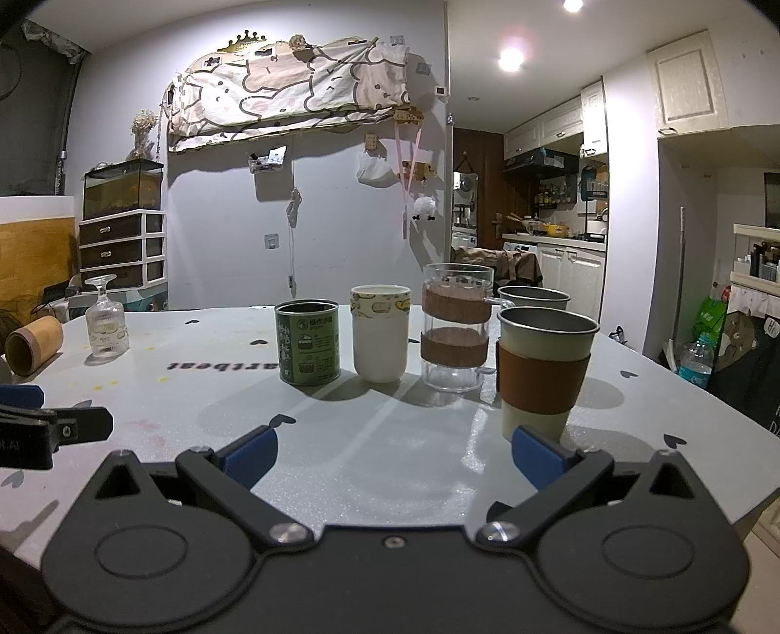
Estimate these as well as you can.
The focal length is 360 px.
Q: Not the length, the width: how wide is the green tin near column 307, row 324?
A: 0.067 meters
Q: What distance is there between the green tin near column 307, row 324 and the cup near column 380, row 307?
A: 0.078 meters
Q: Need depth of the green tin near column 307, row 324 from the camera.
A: 0.367 meters
